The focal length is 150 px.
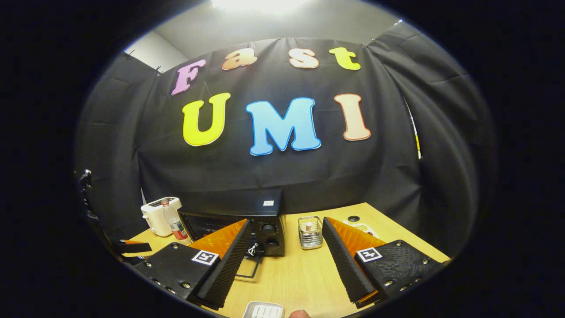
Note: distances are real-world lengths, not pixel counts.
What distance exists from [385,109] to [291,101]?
525 millimetres

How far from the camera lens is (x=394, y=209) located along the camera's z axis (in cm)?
58.8

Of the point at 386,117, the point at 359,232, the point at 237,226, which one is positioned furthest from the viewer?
the point at 386,117

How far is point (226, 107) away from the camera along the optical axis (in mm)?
666

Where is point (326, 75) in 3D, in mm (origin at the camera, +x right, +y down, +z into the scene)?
(237, -517, 626)

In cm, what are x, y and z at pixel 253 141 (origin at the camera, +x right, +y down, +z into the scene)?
(-13.8, -9.2, 66.5)

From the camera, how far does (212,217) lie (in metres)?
0.34

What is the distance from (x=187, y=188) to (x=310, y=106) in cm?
84.1

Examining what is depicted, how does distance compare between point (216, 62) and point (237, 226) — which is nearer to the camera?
point (237, 226)

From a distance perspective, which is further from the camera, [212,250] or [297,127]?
[297,127]

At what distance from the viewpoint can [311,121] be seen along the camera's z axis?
0.63m

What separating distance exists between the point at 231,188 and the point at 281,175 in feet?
0.89

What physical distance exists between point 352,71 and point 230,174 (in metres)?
0.96

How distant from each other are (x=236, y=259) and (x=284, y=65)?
0.88 metres

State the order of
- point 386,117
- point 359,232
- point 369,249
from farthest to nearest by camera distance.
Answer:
point 386,117
point 359,232
point 369,249

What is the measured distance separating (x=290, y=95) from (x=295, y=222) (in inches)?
26.70

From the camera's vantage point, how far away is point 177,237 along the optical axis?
349 millimetres

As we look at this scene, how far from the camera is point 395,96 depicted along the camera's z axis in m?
0.57

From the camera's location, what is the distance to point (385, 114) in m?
0.59

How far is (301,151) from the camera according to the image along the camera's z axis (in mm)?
651

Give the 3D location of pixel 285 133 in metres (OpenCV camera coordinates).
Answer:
(0.015, -0.132, 0.642)

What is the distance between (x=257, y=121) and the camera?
65.4 centimetres

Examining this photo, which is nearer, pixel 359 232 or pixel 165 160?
pixel 359 232
